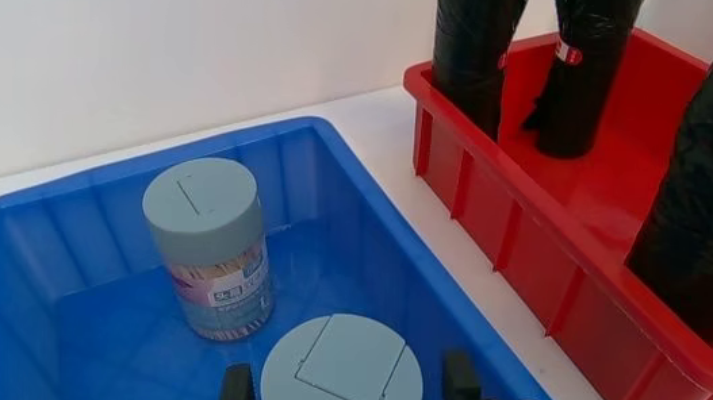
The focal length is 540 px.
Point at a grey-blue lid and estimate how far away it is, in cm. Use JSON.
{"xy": [202, 203], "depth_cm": 22.0}
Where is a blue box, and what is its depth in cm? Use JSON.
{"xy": [84, 361], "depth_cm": 25.6}
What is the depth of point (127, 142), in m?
0.397
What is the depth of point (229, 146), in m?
0.275
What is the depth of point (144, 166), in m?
0.263
